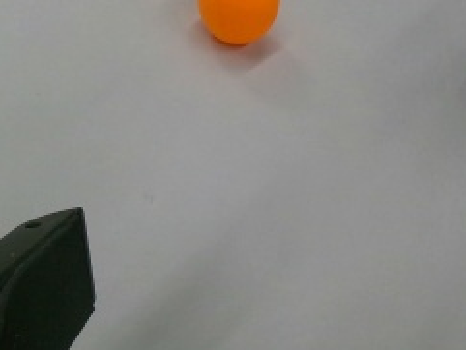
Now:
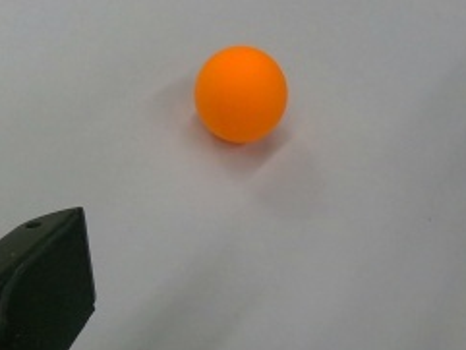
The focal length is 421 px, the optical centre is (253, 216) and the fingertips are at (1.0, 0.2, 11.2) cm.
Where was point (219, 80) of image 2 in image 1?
out of view
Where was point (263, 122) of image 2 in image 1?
[260, 21]
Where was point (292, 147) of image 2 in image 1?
[285, 55]
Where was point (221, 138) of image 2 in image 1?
[221, 40]
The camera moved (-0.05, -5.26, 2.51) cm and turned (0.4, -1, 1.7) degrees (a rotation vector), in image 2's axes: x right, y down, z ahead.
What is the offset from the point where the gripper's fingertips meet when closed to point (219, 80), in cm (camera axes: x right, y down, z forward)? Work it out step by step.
Same point in image 1: out of view, so can't triangulate
Estimated depth ≈ 17.1 cm
Right of the camera = (x - centre x) × depth / focal length = (219 - 253) × 17.1 / 421 = -1.4 cm
Down from the camera = (y - centre y) × depth / focal length = (80 - 216) × 17.1 / 421 = -5.5 cm
Offset = (right, down, depth) - fingertips = (-1.4, -5.5, 17.1) - (1.0, 0.2, 11.2) = (-2.4, -5.7, 5.9) cm
Would the fingertips close on that exact spot? no
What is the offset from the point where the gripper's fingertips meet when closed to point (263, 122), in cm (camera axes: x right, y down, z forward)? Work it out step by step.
Same point in image 1: (260, 21)
Lens distortion: small
With the camera's turn undone = (260, 21) rotated by (-0.4, 1, -1.7) degrees = (262, 24)
Shift in y = 24 - 122 = -98 px
Pixels from centre = 24 - 216 = -192 px
Depth = (focal length × move down - pixels from centre × move ahead) / shift = (421 × (-5.26) - (-192) × 2.51) / (-98) = (-2214.46 - (-481.92)) / (-98) = -1732.54 / (-98) = 17.7 cm
Right of the camera = (x - centre x) × depth / focal length = (263 - 253) × 17.7 / 421 = 0.4 cm
Down from the camera = (y - centre y) × depth / focal length = (122 - 216) × 17.7 / 421 = -4.0 cm
Offset = (right, down, depth) - fingertips = (0.4, -4.0, 17.7) - (1.0, 0.2, 11.2) = (-0.6, -4.2, 6.5) cm
Would the fingertips close on that exact spot? no
